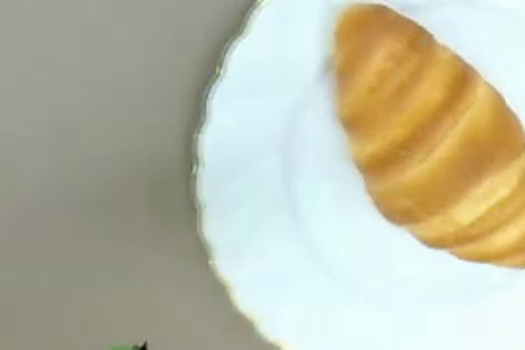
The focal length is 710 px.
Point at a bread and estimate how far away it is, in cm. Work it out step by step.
Position in the image: (437, 132)
Edge pixels: (358, 172), (509, 105)
Span in pixels = √((509 − 358)² + (172 − 105)²) = 165 px
Actual span ≈ 6.8 cm
Distance from the camera = focal length × actual span ÷ span in pixels = 710 × 6.8 ÷ 165 = 29.3 cm
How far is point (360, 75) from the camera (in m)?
0.277
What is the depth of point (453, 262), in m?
0.333
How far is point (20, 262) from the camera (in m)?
0.305
